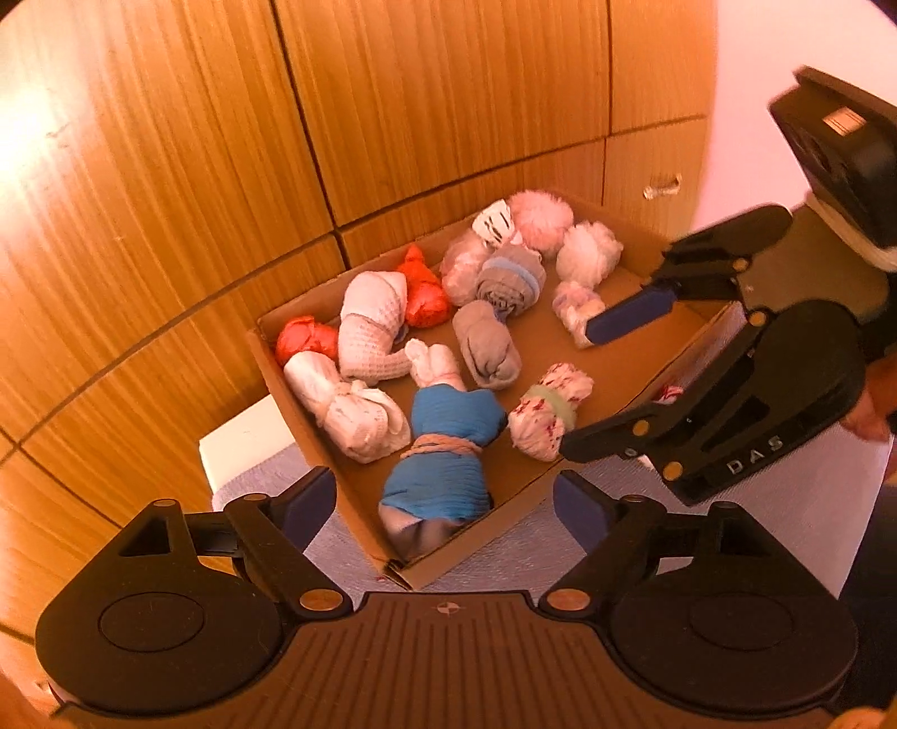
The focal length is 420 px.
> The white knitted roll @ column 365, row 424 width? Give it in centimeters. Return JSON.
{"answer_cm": 3.6}
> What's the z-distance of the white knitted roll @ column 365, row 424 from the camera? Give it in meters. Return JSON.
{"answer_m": 0.228}
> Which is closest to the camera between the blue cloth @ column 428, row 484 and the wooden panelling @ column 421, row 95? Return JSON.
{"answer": "blue cloth"}
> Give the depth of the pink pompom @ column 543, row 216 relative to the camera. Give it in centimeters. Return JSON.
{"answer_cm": 32.9}
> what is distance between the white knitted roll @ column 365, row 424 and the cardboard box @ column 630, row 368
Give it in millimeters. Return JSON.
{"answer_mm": 179}
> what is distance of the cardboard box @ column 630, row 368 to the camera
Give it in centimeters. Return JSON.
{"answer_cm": 26.7}
